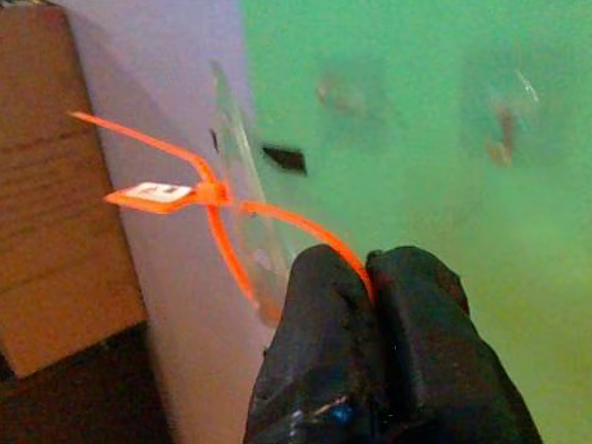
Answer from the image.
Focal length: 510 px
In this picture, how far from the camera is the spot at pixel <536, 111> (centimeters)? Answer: 15.5
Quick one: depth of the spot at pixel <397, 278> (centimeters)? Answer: 8.1
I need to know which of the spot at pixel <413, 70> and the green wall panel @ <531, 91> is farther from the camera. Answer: spot at pixel <413, 70>
